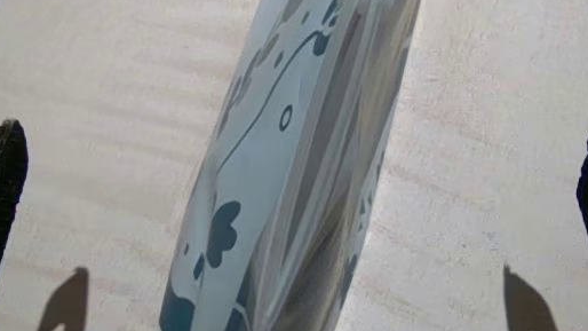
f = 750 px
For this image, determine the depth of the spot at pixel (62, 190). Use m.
It's about 0.182 metres away.

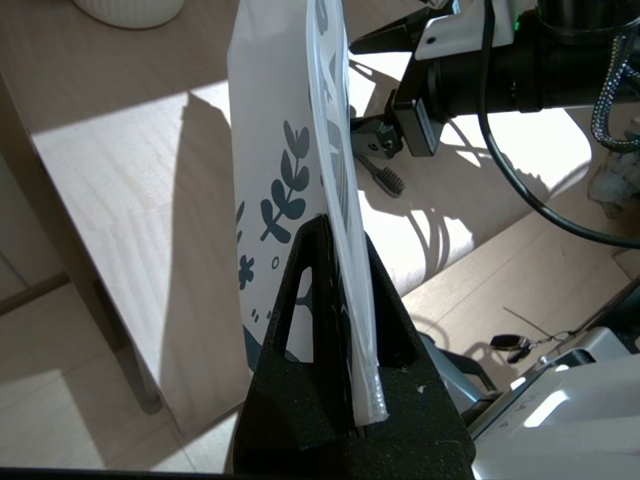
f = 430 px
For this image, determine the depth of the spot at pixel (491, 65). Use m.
It's about 0.272 metres away.

